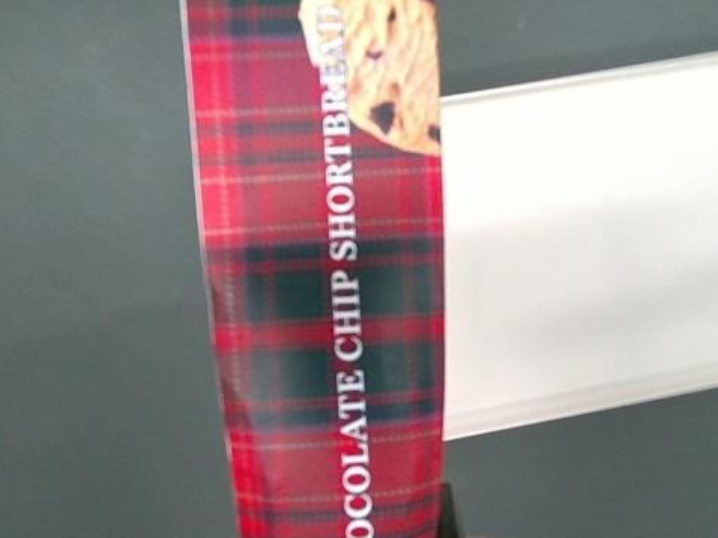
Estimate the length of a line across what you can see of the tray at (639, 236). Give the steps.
Physical size ~ 27.0 cm
Opposite edges: (607, 73), (661, 397)
Size in the image = sqrt((661 - 607)**2 + (397 - 73)**2) = 328 px
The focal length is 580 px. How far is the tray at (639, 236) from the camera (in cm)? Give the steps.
Distance from the camera = focal length * physical size / size in the image = 580 * 27.0 / 328 = 47.7 cm
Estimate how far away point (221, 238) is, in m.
0.091
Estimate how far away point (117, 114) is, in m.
0.419
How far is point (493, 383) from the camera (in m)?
0.483
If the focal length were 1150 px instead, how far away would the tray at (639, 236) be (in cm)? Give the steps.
Distance from the camera = focal length * physical size / size in the image = 1150 * 27.0 / 328 = 94.7 cm
